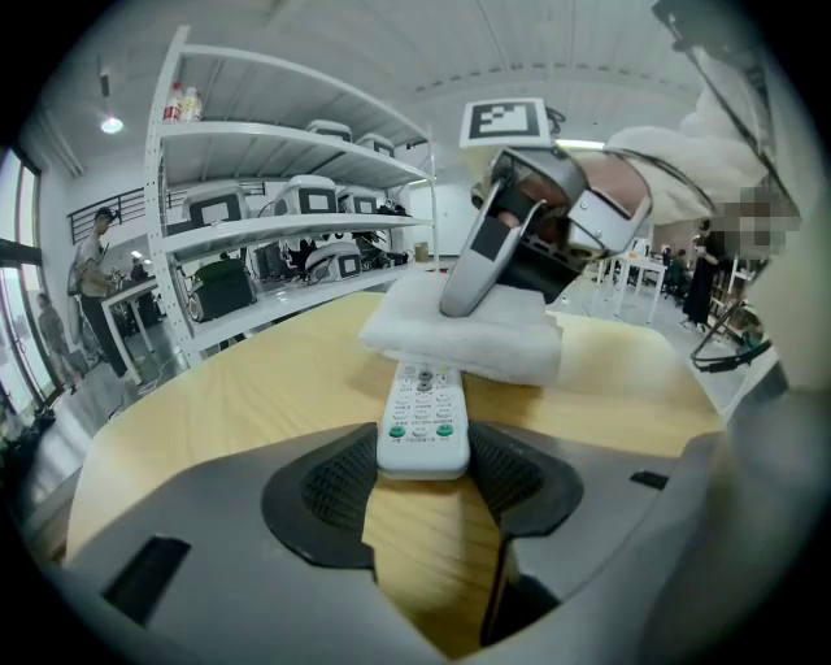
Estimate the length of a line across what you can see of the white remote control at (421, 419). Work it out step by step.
Actual size ≈ 4.5 cm
Edge pixels: (382, 419), (468, 419)
Size in the image = 468 − 382 = 86 px
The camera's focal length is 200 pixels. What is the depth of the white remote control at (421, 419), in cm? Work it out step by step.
Depth = focal length × actual size ÷ size in the image = 200 × 4.5 ÷ 86 = 10.5 cm
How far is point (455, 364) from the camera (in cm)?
13.8
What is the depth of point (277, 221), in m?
0.638
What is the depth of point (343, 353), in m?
0.215
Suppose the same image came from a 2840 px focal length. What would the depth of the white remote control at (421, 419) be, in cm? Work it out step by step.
Depth = focal length × actual size ÷ size in the image = 2840 × 4.5 ÷ 86 = 148.6 cm
